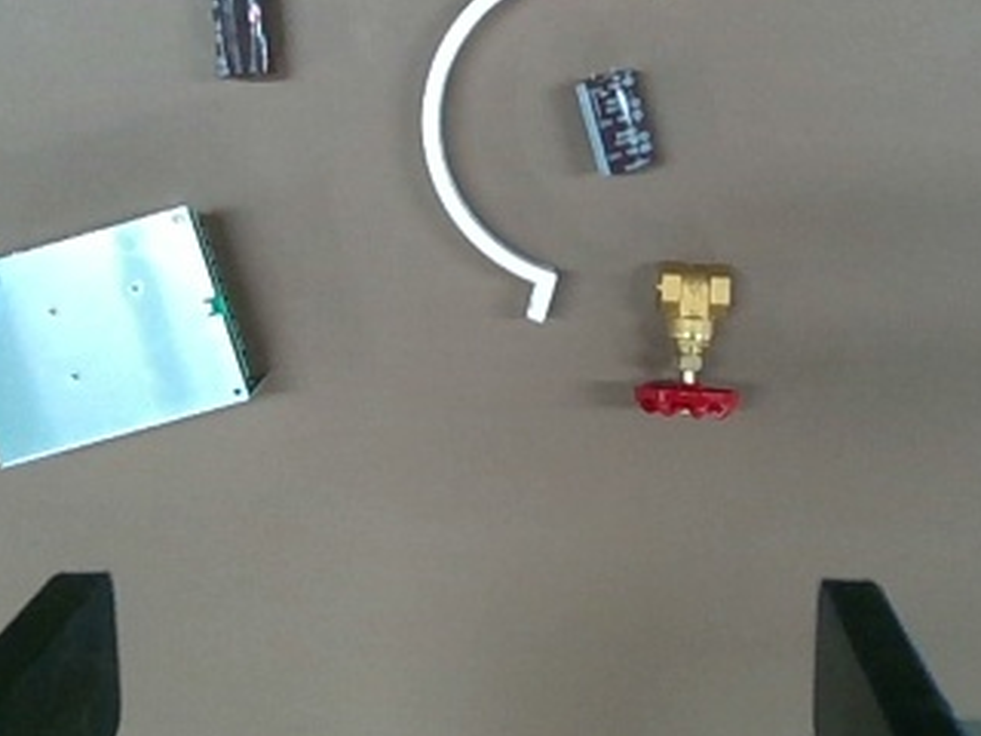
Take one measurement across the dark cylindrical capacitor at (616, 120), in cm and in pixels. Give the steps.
Real size ~ 5.0 cm
Edges: (604, 72), (630, 173)
Size in pixels = sqrt((630 - 604)**2 + (173 - 72)**2) = 104 px
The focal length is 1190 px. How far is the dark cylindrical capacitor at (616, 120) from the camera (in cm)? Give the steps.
Distance = focal length * real size / size in pixels = 1190 * 5.0 / 104 = 57.2 cm
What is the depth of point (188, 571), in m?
0.62
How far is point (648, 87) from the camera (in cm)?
59.1
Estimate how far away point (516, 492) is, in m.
0.62
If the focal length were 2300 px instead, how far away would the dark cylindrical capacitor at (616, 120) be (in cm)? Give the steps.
Distance = focal length * real size / size in pixels = 2300 * 5.0 / 104 = 110.6 cm
